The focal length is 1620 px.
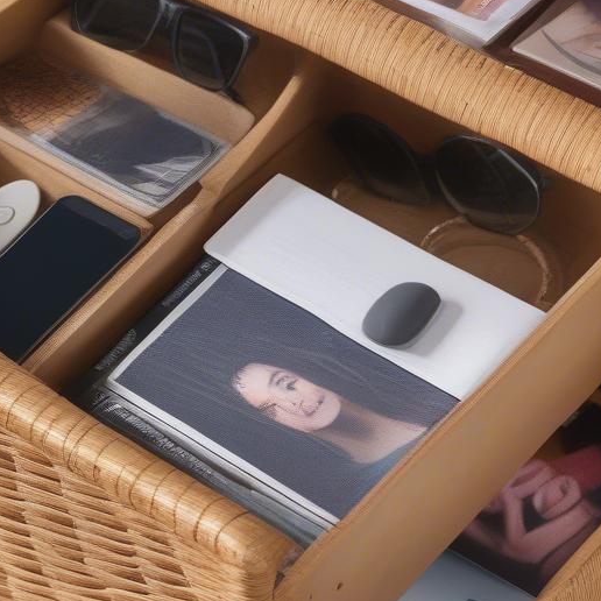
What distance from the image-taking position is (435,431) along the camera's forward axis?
0.81 m

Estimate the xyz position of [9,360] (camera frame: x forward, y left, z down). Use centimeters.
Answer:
(80, 14, 3)

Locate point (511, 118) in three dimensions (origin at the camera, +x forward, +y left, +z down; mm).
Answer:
(894, -115, -99)

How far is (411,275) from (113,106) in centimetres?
25

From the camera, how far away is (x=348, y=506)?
2.82 feet

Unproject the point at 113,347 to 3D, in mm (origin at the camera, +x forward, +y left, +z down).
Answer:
(940, 109, 27)

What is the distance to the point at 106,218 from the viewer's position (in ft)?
3.20

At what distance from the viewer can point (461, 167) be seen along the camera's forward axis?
39.7 inches

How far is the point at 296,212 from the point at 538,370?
20 centimetres

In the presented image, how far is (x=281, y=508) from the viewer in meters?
0.86

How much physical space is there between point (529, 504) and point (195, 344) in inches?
10.1

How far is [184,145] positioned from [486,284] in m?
0.23

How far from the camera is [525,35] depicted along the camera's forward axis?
0.96 m

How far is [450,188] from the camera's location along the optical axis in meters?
1.03

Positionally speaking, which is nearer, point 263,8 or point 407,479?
point 407,479

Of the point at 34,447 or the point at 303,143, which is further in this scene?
the point at 303,143

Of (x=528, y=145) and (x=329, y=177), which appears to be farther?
(x=329, y=177)

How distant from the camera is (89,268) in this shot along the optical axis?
3.11 ft

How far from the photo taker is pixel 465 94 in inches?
35.5

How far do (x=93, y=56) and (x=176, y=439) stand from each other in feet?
1.06

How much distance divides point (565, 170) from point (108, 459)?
311 millimetres
